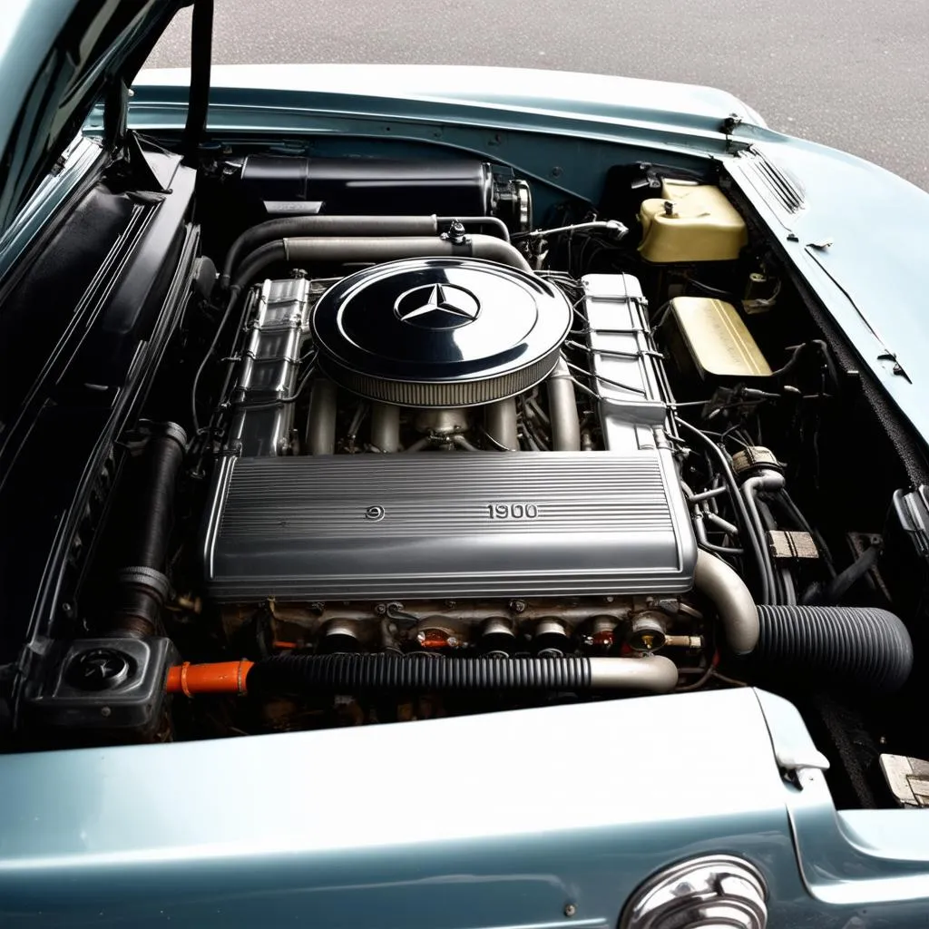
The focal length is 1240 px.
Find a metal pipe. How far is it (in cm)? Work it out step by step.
Pixel: (322, 229)
Opposite edges: (230, 246), (498, 221)
Size in the image = sqrt((498 - 230)**2 + (246 - 221)**2) = 269 px
Physical size ~ 45.0 cm
Depth = focal length * physical size / size in the image = 1240 * 45.0 / 269 = 207.4 cm
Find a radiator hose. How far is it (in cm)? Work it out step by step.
Pixel: (424, 673)
Opposite edges: (167, 681), (676, 673)
Size in the image = sqrt((676 - 167)**2 + (681 - 673)**2) = 509 px
Physical size ~ 59.2 cm
Depth = focal length * physical size / size in the image = 1240 * 59.2 / 509 = 144.2 cm
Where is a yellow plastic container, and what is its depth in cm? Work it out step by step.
Pixel: (690, 225)
Opposite edges: (640, 220), (745, 229)
Size in the image = sqrt((745 - 640)**2 + (229 - 220)**2) = 105 px
Physical size ~ 18.5 cm
Depth = focal length * physical size / size in the image = 1240 * 18.5 / 105 = 218.5 cm
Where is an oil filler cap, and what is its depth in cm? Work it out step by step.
Pixel: (99, 669)
Opposite edges: (65, 674), (131, 664)
Size in the image = sqrt((131 - 65)**2 + (674 - 664)**2) = 67 px
Physical size ~ 7.2 cm
Depth = focal length * physical size / size in the image = 1240 * 7.2 / 67 = 133.3 cm
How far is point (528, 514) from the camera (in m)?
1.537
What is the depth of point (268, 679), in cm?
143.6
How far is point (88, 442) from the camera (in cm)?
150.0
